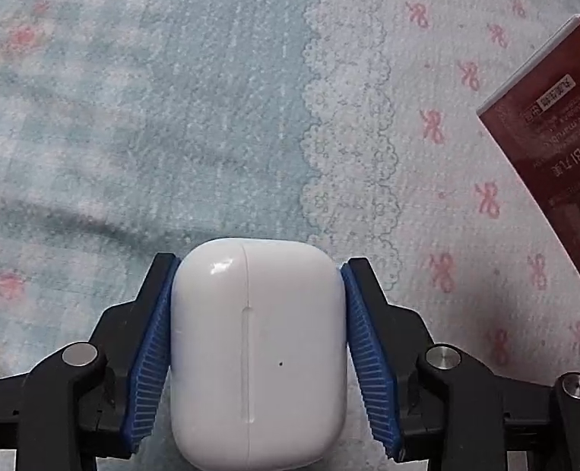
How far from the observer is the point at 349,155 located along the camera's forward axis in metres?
0.17

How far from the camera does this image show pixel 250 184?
0.16 meters

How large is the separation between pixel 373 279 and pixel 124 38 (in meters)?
0.13

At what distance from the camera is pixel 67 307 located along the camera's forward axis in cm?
13.4

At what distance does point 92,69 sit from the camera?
0.15 metres

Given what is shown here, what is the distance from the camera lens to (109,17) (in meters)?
0.16

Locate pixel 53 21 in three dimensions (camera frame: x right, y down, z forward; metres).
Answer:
(-0.093, -0.081, 0.154)

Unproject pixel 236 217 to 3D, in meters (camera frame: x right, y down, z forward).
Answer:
(-0.018, -0.006, 0.156)

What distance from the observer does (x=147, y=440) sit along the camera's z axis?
0.13m

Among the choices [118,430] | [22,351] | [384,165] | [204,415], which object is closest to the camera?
[118,430]

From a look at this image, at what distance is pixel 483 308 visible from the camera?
0.559 ft

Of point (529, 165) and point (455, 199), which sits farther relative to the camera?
point (455, 199)

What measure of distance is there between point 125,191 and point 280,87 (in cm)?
7.0

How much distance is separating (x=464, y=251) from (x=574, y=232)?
6.9 centimetres

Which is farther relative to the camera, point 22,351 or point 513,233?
point 513,233

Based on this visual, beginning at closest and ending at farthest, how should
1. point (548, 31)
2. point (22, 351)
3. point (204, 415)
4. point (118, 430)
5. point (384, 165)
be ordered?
point (118, 430), point (204, 415), point (22, 351), point (384, 165), point (548, 31)

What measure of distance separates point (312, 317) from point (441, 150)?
109 millimetres

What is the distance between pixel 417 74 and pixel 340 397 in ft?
0.47

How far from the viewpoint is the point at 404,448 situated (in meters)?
0.07

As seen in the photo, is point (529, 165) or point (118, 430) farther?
point (529, 165)

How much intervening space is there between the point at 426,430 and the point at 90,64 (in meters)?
0.16

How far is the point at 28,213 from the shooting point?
0.14 meters

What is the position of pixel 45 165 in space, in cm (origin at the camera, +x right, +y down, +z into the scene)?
(-8.2, -2.1, 14.2)
